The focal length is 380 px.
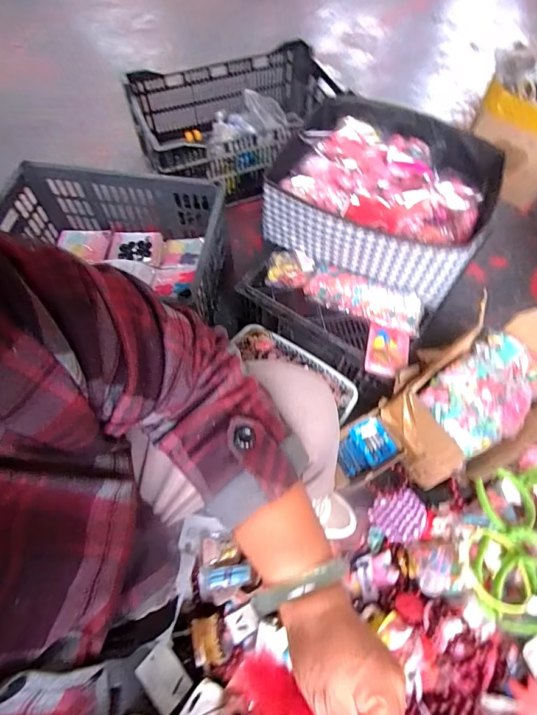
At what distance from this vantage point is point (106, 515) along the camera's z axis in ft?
0.889

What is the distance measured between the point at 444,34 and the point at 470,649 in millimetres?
2629

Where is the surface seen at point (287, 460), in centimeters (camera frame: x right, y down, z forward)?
(1.6, 8.5, 31.2)

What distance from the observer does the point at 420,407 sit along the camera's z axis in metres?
0.629

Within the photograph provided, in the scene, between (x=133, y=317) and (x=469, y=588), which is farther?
(x=469, y=588)

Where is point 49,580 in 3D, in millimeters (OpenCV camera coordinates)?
(-128, 130, 221)

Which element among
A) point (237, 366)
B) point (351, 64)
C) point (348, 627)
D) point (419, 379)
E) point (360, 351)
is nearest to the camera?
point (348, 627)

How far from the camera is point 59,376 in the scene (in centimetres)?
19.3

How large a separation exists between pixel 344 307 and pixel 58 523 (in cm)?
63.4

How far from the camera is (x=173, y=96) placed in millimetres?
1274

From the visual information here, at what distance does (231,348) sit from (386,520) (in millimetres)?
564

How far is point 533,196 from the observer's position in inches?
45.25

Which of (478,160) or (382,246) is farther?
(478,160)

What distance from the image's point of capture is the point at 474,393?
0.636 metres

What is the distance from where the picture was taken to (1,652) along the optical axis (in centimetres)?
19.8

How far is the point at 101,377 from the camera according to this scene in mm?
230

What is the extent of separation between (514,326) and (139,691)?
945 mm

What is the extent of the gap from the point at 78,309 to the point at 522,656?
0.918 m

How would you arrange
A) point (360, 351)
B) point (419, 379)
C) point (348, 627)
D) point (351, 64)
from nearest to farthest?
point (348, 627) < point (419, 379) < point (360, 351) < point (351, 64)

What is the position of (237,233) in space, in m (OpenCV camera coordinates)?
(-0.104, -0.412, 1.263)

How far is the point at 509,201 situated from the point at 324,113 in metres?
0.703

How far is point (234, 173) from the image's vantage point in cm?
110.0

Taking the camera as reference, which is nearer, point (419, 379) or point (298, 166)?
point (419, 379)
